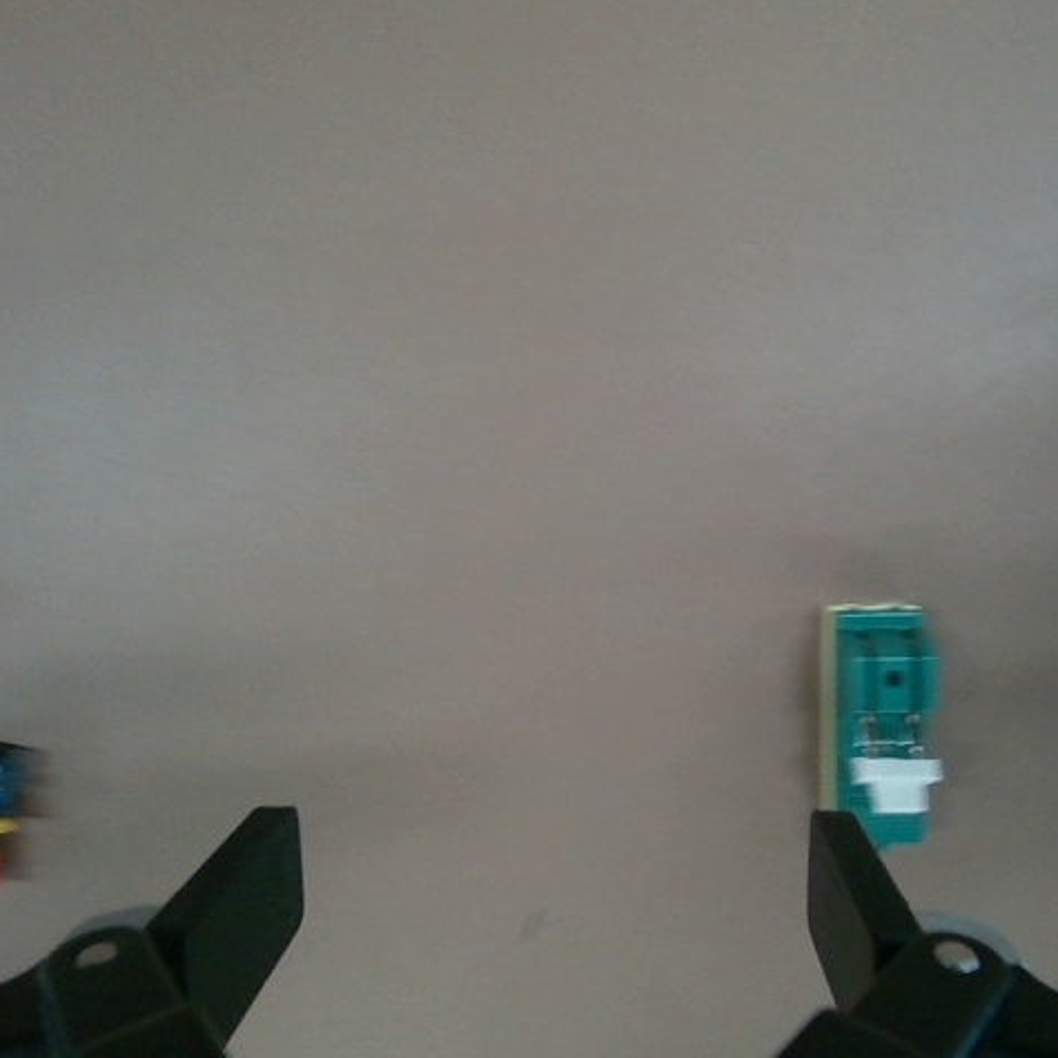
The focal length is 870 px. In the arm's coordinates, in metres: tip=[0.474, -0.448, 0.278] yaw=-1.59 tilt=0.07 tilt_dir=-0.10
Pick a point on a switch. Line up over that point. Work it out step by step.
Switch: pixel (878, 722)
Where the gripper would land: (587, 641)
Offset right in the picture: about 0.139 m
Offset up in the picture: about -0.034 m
Picture right, in the arm's axes = (cos(yaw), sin(yaw)) = (cos(-1.59), sin(-1.59)) = (-0.019, -1.000)
Picture up, in the arm's axes = (-sin(yaw), cos(yaw)) = (1.000, -0.019)
Move = offset right * picture right + offset up * picture up = 0.139 * (-0.019, -1.000) + (-0.034) * (1.000, -0.019) = (-0.037, -0.138) m
New position = tip + move = (0.474, -0.448) + (-0.037, -0.138) = (0.437, -0.586) m
Distance to move = sqrt((-0.037)^2 + (-0.138)^2) = 0.143 m
Lined up before the move (within 0.02 m)? 0.143 >= 0.02, so no
